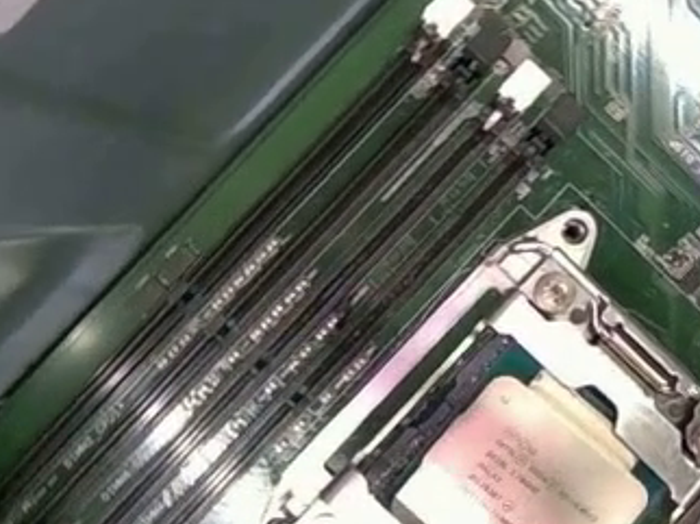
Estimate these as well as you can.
Comparing pixel (x=109, y=127) and pixel (x=483, y=507), the smaller distance from the camera belongs to pixel (x=109, y=127).
In camera coordinates, pixel (x=683, y=48) has a depth of 177 mm.
The estimated distance from pixel (x=511, y=338) to the grey cpu cover seen at (x=666, y=372) is 34 mm.
The camera sees the grey cpu cover seen at (x=666, y=372) at a depth of 175 mm.
